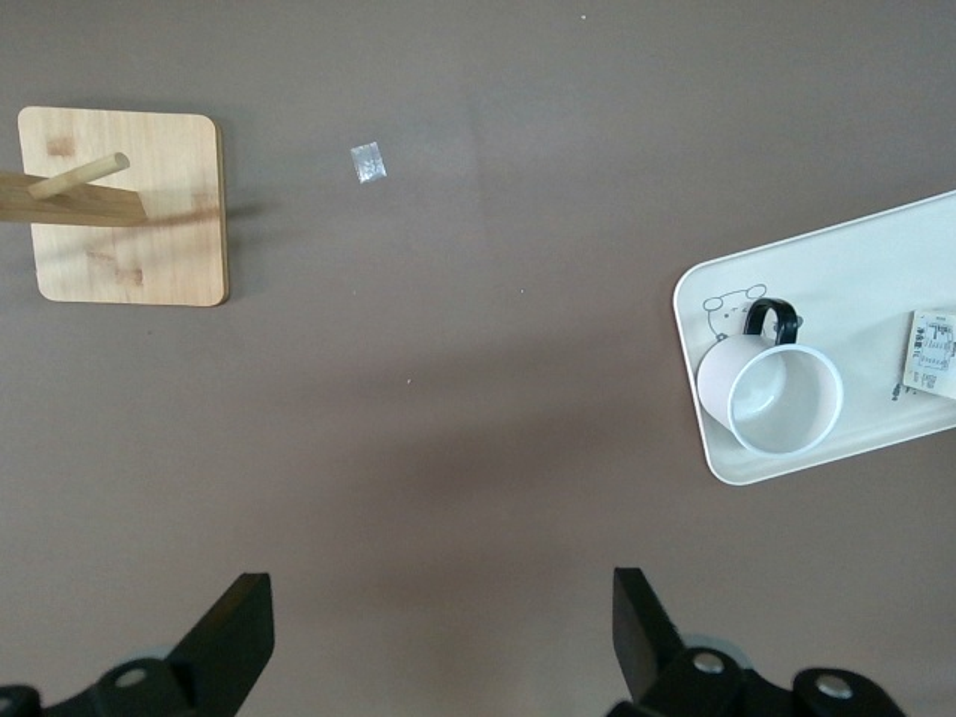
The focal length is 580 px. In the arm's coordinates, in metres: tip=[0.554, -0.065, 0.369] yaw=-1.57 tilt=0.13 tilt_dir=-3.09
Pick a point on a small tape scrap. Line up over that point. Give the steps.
Small tape scrap: at (366, 162)
Where the gripper would land: (468, 343)
Error right in the picture ≈ -0.083 m
Error up in the picture ≈ 0.160 m
Picture right, in the arm's axes = (cos(yaw), sin(yaw)) = (cos(-1.57), sin(-1.57)) = (0.001, -1.000)
Picture up, in the arm's axes = (-sin(yaw), cos(yaw)) = (1.000, 0.001)
Move = error right × picture right + error up × picture up = -0.083 × (0.001, -1.000) + 0.160 × (1.000, 0.001) = (0.160, 0.083) m
Goal = tip + move = (0.554, -0.065) + (0.160, 0.083) = (0.714, 0.018) m
Distance to move = √(0.160² + 0.083²) = 0.180 m
Lined up to begin with (within 0.02 m)? 0.180 ≥ 0.02, so no
